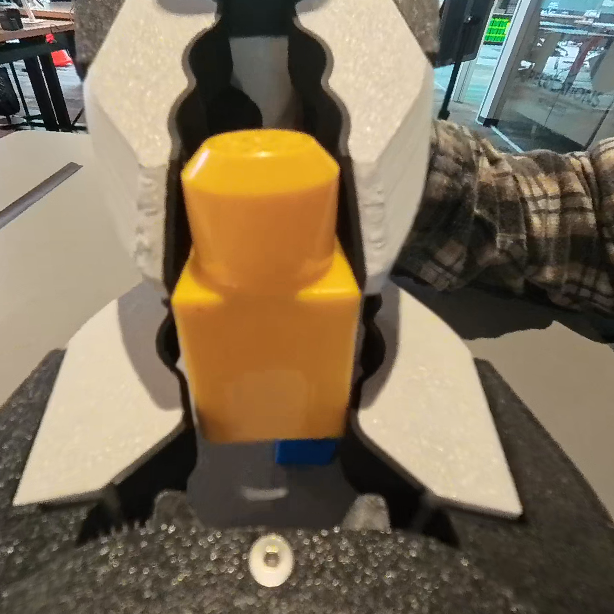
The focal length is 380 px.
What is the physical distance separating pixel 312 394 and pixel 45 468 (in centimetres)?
4.9

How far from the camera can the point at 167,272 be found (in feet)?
0.21

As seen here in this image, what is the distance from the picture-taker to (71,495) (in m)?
0.06

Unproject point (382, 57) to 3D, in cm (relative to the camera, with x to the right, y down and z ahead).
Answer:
(1.6, -5.6, 8.5)

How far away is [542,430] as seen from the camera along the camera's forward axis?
0.254 ft

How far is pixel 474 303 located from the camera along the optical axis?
0.36 m

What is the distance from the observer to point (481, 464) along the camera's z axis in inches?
2.75

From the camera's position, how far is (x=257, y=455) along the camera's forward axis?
0.22 m

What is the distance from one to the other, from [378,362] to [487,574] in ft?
0.16

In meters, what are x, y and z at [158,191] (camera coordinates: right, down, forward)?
(-0.026, -0.020, 0.063)

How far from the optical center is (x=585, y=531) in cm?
6.2

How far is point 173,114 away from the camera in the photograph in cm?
7.0

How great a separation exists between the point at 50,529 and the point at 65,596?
1.3 centimetres

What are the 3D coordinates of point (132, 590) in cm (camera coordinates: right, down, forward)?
(-2.2, 3.5, 4.5)

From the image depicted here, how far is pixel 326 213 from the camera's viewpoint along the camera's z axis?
6.1 cm
